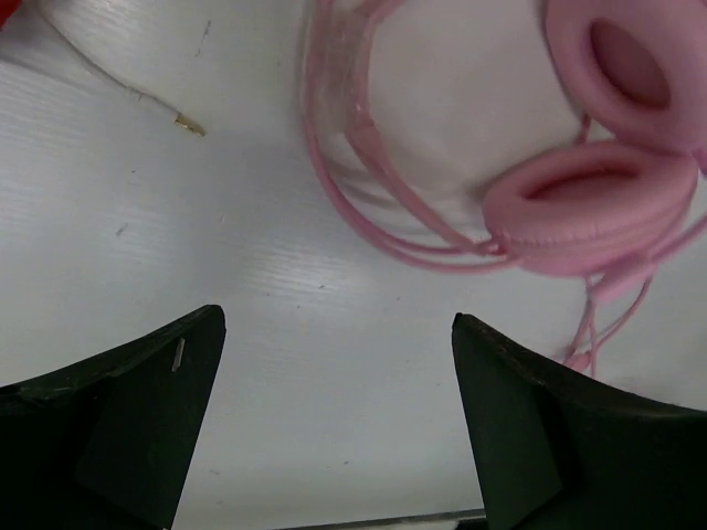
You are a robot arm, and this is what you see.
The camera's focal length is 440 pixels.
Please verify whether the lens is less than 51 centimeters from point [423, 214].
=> yes
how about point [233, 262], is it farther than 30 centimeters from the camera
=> no
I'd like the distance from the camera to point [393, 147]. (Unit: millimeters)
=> Somewhere near 248 millimeters.
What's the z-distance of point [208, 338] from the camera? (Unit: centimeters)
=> Around 13.3 centimeters.
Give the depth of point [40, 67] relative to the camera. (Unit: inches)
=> Roughly 7.0 inches from the viewpoint.
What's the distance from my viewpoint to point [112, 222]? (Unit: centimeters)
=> Estimated at 21.7 centimeters.
